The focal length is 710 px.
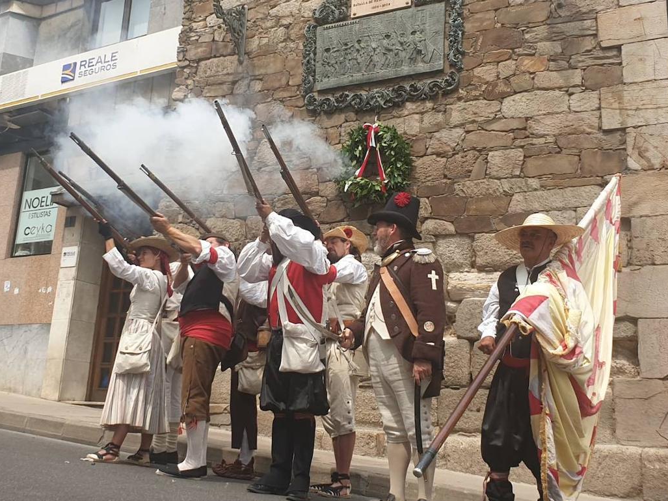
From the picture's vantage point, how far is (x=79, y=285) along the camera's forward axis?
10.4 m

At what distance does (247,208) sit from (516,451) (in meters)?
5.13

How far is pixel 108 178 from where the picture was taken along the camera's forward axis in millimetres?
10012

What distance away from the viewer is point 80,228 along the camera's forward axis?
10625 mm

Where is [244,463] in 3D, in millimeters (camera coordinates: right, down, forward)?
(-657, 1559, 5180)

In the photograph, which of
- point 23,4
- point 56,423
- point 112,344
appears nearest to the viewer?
point 56,423

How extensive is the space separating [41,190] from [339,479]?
8.55 m

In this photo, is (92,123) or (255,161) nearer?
(255,161)

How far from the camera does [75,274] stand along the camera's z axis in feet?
33.9

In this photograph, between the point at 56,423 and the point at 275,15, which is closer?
the point at 56,423

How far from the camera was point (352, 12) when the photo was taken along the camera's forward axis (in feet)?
26.6

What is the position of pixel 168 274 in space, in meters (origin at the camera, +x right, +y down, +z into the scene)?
(-1.31, 0.19, 5.61)

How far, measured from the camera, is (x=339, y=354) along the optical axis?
486cm

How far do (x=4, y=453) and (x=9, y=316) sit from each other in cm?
661

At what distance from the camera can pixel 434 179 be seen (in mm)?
7279

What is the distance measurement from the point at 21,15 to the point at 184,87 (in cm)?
536

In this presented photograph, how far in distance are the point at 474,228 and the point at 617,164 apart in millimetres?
1403

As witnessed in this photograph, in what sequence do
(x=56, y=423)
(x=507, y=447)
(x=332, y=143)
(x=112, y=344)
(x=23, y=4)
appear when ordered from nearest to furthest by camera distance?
1. (x=507, y=447)
2. (x=56, y=423)
3. (x=332, y=143)
4. (x=112, y=344)
5. (x=23, y=4)

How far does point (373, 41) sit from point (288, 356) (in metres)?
4.68

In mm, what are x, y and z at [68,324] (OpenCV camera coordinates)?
(-3804, 1058, 10094)

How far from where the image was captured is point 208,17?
923cm

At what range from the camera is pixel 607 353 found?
396 cm
